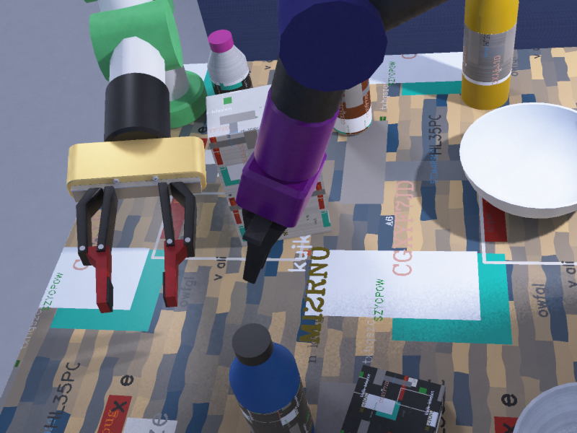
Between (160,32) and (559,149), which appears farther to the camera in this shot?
(559,149)

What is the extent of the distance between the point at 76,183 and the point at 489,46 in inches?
19.76

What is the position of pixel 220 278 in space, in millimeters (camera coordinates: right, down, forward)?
(-76, 70, 782)

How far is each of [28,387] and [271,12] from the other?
895 mm

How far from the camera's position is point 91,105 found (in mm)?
2358

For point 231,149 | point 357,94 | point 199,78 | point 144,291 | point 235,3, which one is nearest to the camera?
point 231,149

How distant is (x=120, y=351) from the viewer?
0.739m

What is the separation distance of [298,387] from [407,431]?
11.0cm

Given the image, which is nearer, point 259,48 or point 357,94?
point 357,94

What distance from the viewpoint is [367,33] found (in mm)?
417

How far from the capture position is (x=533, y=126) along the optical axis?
2.692 feet

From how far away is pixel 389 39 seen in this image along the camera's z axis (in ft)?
4.528

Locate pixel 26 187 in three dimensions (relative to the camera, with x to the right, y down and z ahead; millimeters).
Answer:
(-803, -89, 2137)

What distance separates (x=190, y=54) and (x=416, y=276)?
1895mm

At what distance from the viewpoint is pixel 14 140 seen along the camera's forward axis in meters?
2.296

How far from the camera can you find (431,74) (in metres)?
0.956

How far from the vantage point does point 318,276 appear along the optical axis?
0.763m
